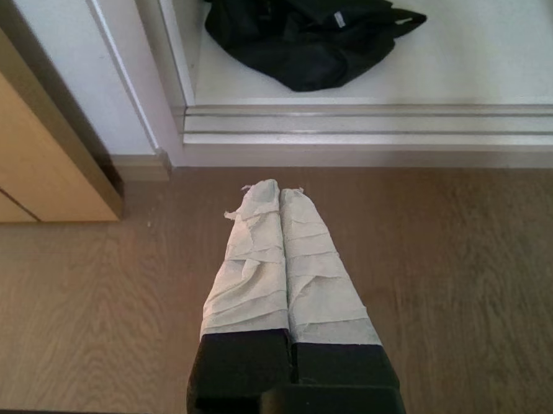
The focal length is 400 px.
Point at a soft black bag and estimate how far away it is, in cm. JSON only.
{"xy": [309, 33], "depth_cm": 70.1}
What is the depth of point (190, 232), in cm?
74.3
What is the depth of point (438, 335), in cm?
64.8
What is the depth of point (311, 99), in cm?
76.9
